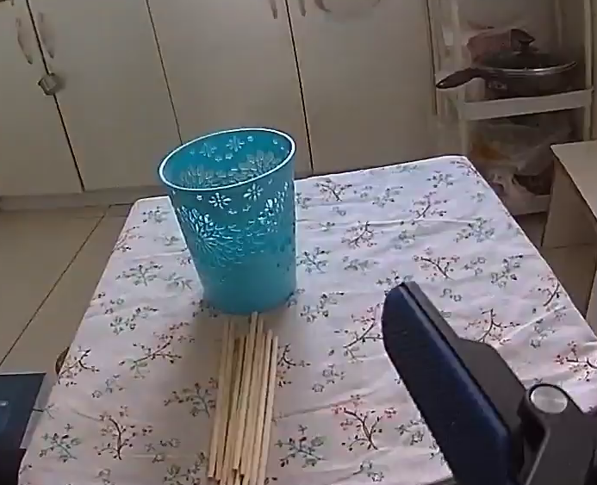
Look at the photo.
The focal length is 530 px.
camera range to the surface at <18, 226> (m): 1.595
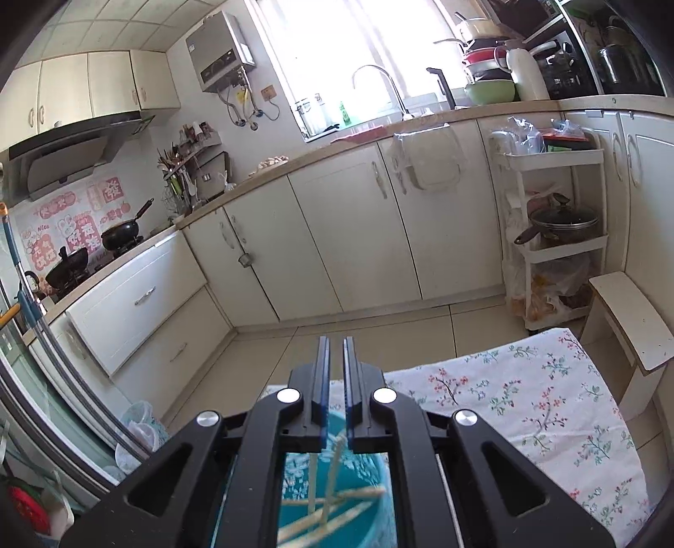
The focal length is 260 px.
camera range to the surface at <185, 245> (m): 1.210
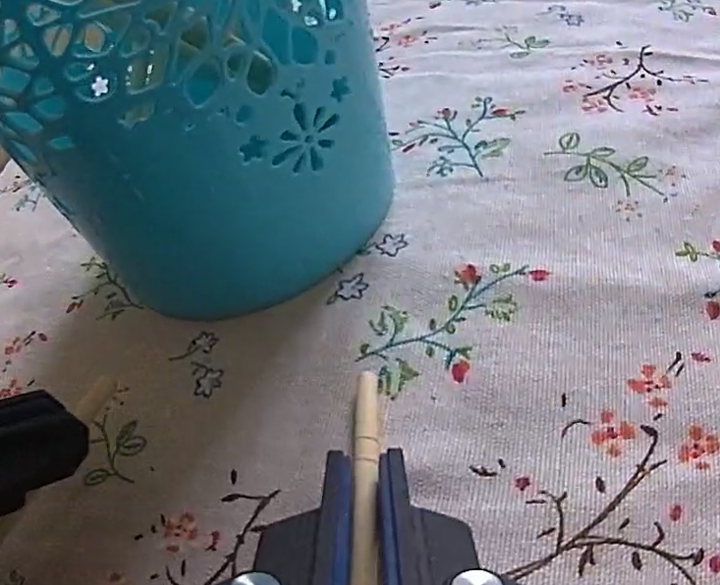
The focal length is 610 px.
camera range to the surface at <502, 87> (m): 0.217
